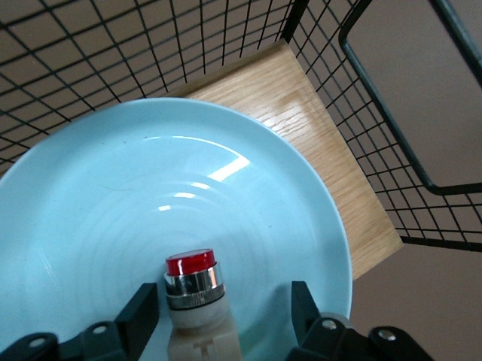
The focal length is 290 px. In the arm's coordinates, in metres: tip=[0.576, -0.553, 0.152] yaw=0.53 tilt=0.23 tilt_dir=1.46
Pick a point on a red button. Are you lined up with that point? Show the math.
Red button: pixel (194, 297)
Spot straight below the gripper: (225, 293)
Offset right in the picture ≈ -0.017 m
Offset up in the picture ≈ 0.007 m
Picture right, in the arm's axes = (cos(yaw), sin(yaw)) = (cos(0.53), sin(0.53)) = (0.863, 0.506)
Picture up, in the arm's axes = (-sin(yaw), cos(yaw)) = (-0.506, 0.863)
Move = offset right × picture right + offset up × picture up = -0.017 × (0.863, 0.506) + 0.007 × (-0.506, 0.863) = (-0.018, -0.003) m
Goal = tip + move = (0.576, -0.553) + (-0.018, -0.003) = (0.558, -0.556) m
Length of the move = √((-0.018)² + (-0.003)²) = 0.018 m
Lined up (within 0.02 m)? 0.018 < 0.02, so yes
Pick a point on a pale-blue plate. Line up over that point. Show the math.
Pale-blue plate: pixel (151, 189)
Spot straight below the gripper: (225, 293)
Offset right in the picture ≈ -0.039 m
Offset up in the picture ≈ 0.059 m
Picture right, in the arm's axes = (cos(yaw), sin(yaw)) = (cos(0.53), sin(0.53)) = (0.863, 0.506)
Picture up, in the arm's axes = (-sin(yaw), cos(yaw)) = (-0.506, 0.863)
Move = offset right × picture right + offset up × picture up = -0.039 × (0.863, 0.506) + 0.059 × (-0.506, 0.863) = (-0.064, 0.031) m
Goal = tip + move = (0.576, -0.553) + (-0.064, 0.031) = (0.512, -0.522) m
Length of the move = √((-0.064)² + 0.031²) = 0.071 m
Already lined up (within 0.02 m)? 0.071 ≥ 0.02, so no
